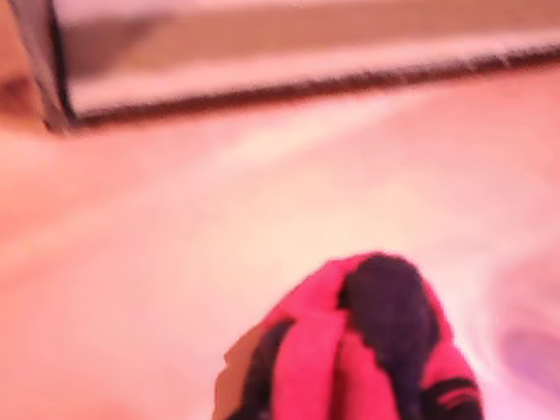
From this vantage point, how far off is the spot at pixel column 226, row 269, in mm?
166 mm

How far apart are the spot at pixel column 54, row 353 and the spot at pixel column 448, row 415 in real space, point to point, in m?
0.085 m

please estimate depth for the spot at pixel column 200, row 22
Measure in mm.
170 mm

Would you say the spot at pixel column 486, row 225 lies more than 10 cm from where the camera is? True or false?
True

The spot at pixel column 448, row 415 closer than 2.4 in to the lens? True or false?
False

